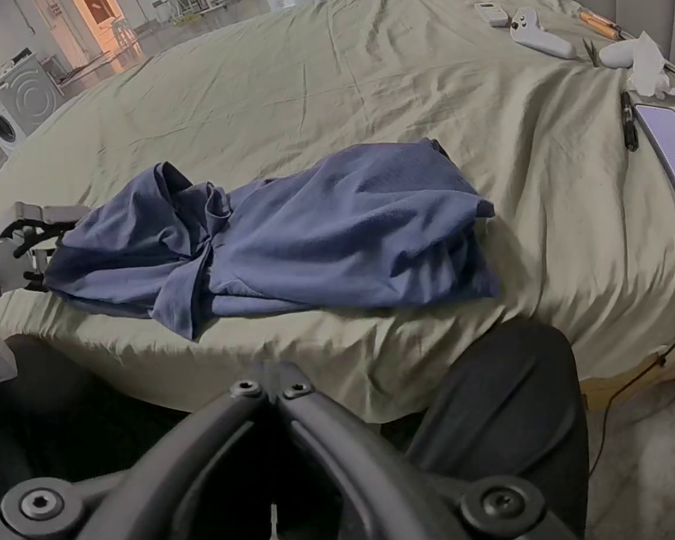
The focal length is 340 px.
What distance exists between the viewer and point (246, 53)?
24.51 inches

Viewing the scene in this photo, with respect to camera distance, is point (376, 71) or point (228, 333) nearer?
point (228, 333)

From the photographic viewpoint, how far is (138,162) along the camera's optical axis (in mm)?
435

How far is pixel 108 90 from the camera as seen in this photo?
814 mm

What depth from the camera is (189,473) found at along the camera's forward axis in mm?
58

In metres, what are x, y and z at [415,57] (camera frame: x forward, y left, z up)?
(0.442, -0.135, 0.318)

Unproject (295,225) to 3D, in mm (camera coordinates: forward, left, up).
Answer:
(238, 30, 32)

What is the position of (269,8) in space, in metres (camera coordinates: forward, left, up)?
(3.149, 0.698, 3.147)

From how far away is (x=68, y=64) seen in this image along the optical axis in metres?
4.61

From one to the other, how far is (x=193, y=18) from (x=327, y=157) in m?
6.00

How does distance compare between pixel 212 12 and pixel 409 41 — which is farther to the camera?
pixel 212 12

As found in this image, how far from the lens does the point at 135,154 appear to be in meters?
0.45

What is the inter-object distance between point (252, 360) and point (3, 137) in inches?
131.59

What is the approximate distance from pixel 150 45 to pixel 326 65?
5453 mm

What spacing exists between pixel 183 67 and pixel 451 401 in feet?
3.01

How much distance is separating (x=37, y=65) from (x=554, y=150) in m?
3.37

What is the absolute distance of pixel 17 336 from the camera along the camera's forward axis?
0.27 metres

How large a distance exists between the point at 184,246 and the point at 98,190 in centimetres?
28.6

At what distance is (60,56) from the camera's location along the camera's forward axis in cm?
441.0

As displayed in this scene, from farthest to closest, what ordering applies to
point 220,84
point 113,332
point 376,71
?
point 220,84 → point 376,71 → point 113,332

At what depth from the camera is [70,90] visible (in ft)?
12.71

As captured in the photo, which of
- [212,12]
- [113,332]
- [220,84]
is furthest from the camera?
[212,12]
